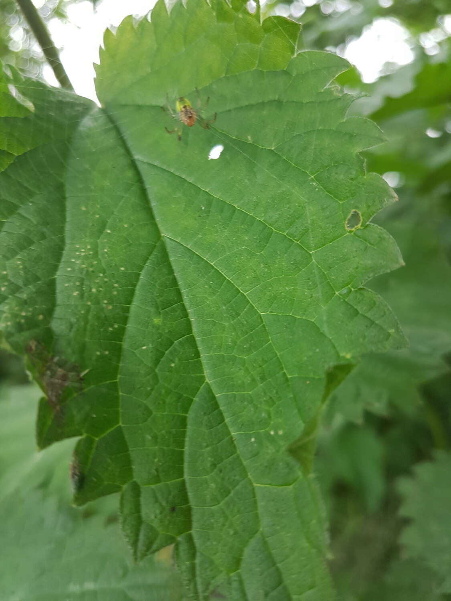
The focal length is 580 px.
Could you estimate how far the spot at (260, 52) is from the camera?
11.5 centimetres
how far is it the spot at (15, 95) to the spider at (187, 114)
3.5 centimetres
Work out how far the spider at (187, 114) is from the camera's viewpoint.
11.9 centimetres
